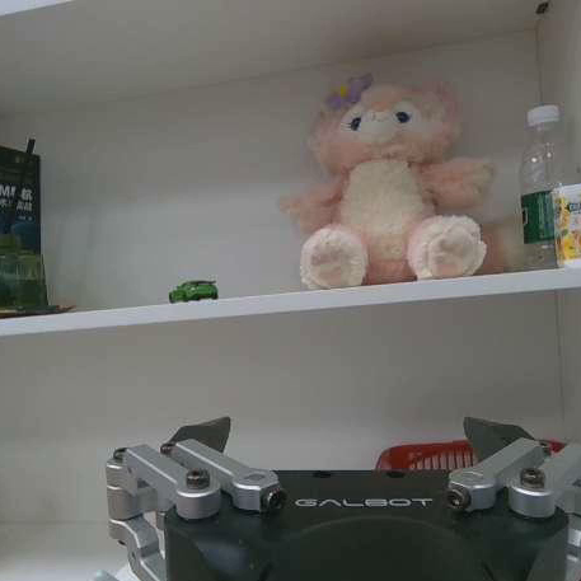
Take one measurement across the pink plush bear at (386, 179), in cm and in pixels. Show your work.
True size: about 20.5 cm
Edge pixels: (318, 185), (492, 170)
Size in the image = sqrt((492 - 318)^2 + (185 - 170)^2) = 175 px
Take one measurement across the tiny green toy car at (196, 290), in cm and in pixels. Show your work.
True size: about 5.7 cm
Edge pixels: (170, 293), (217, 289)
Size in the image = sqrt((217 - 170)^2 + (293 - 289)^2) = 47 px
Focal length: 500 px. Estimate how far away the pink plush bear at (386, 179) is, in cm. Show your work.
Distance = focal length * true size / size in the image = 500 * 20.5 / 175 = 58.6 cm
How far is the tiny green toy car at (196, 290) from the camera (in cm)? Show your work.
Distance = focal length * true size / size in the image = 500 * 5.7 / 47 = 60.6 cm
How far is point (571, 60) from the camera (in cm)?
54.0
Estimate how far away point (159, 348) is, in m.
0.778
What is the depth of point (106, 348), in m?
0.794
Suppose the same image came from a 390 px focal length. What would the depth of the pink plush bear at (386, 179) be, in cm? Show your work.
Distance = focal length * true size / size in the image = 390 * 20.5 / 175 = 45.7 cm
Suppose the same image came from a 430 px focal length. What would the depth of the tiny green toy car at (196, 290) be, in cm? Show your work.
Distance = focal length * true size / size in the image = 430 * 5.7 / 47 = 52.1 cm
